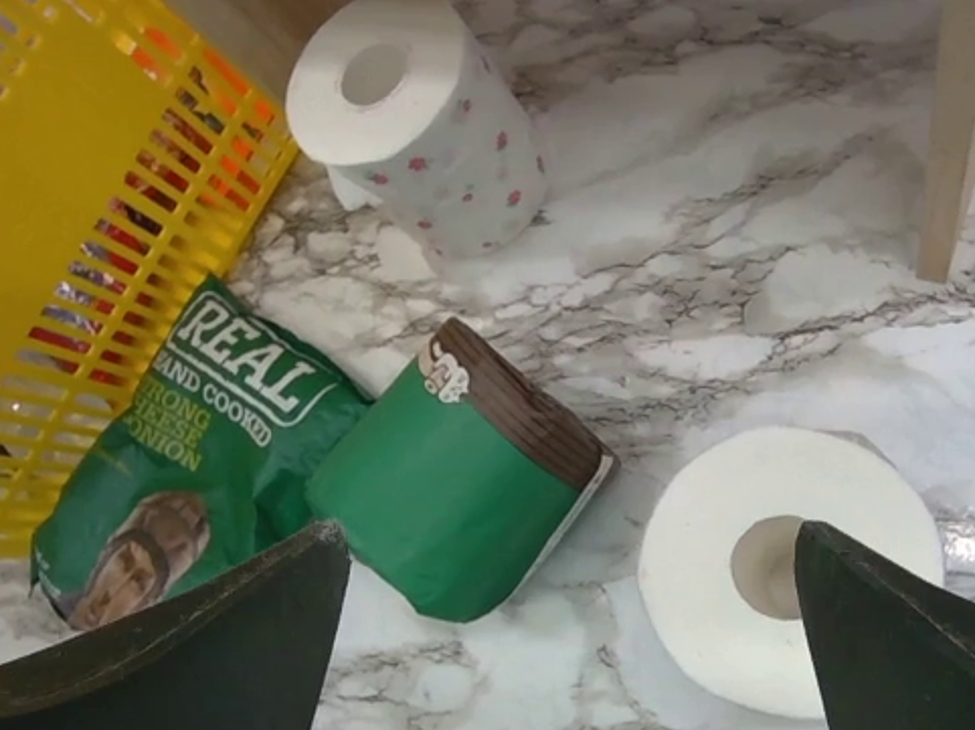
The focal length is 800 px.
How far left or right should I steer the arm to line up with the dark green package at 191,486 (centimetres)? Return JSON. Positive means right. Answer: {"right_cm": -24.4}
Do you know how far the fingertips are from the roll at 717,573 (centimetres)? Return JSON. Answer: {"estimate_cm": 15.8}
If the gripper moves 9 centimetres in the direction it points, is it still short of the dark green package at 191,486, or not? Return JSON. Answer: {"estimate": true}
